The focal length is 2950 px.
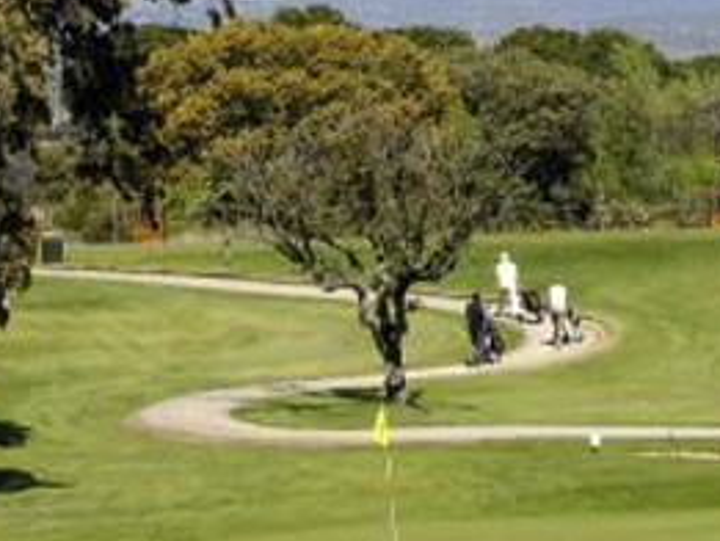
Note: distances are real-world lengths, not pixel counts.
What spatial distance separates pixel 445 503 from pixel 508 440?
11.0 meters

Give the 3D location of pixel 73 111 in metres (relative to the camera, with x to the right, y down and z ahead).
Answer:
(-2.09, -1.18, 22.31)

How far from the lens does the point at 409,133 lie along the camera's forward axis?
70.9 metres

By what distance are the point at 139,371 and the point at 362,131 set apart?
44.0ft

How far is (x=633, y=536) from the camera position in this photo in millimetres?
40607

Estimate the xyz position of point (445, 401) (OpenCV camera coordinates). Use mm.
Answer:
(2105, 3199, 72683)

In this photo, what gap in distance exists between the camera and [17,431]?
66.2 metres

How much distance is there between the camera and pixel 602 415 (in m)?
67.6

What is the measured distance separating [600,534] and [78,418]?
97.9 ft

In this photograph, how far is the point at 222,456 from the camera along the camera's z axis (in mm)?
59247

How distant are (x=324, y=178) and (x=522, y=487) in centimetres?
1901

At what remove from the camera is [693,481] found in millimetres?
52617

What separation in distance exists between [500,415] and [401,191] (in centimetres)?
571

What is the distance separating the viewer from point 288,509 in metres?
47.6

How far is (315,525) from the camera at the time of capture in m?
45.3

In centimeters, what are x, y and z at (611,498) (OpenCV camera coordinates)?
(430, 392, 5087)

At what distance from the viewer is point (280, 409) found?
70365 mm
